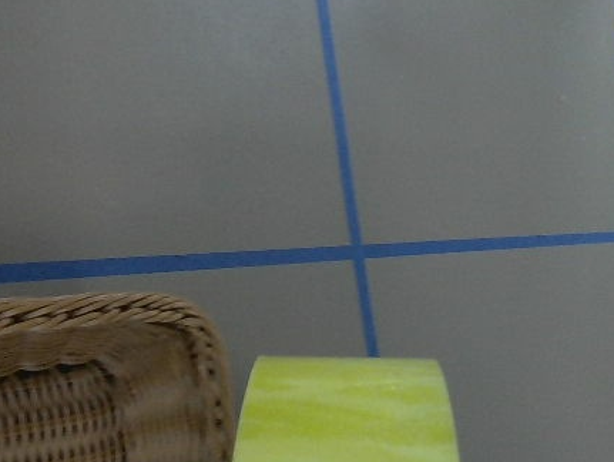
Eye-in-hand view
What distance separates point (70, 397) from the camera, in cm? 33.6
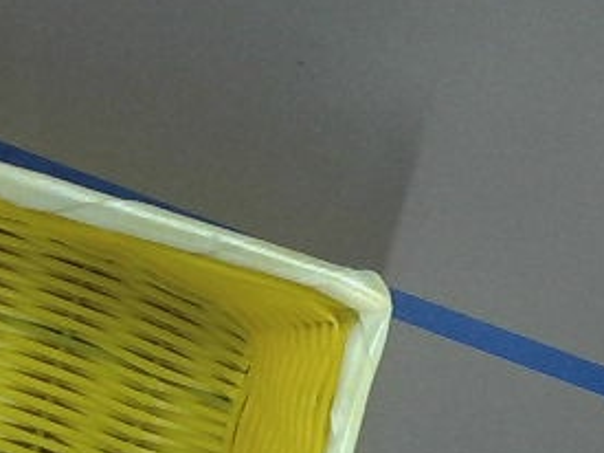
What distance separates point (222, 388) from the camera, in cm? 35.2
